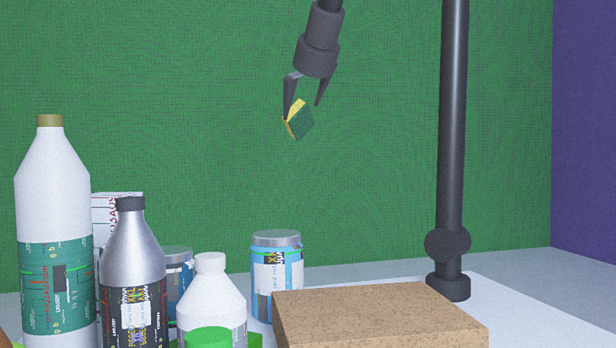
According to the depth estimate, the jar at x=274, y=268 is 74 centimeters from the camera.
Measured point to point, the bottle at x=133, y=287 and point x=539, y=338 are 53 centimeters apart.
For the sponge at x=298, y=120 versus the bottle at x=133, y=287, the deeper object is the sponge.
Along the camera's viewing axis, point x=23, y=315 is 63 centimeters out.
